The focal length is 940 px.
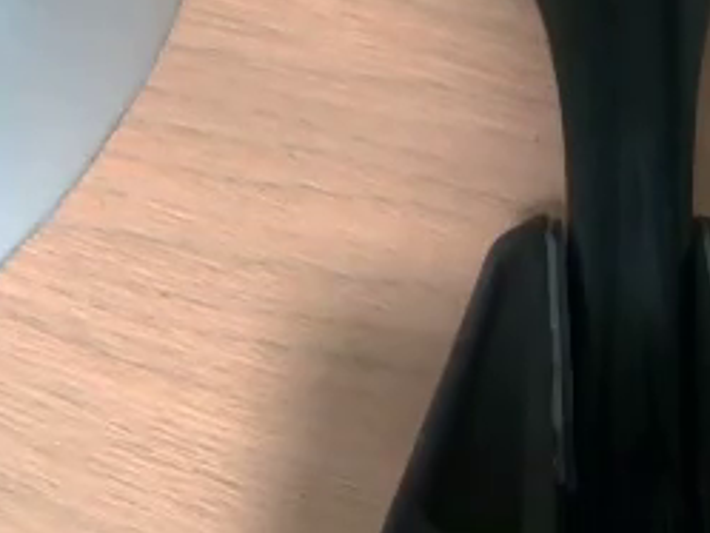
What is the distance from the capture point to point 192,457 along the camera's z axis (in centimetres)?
16.2

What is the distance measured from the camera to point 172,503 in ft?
0.524

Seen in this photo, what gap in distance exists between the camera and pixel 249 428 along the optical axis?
161 mm

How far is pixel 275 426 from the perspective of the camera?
16.1 cm

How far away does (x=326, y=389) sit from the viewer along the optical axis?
6.35 inches

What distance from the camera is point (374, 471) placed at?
0.154 meters

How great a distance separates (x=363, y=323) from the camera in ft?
0.517

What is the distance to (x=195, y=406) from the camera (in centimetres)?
16.3
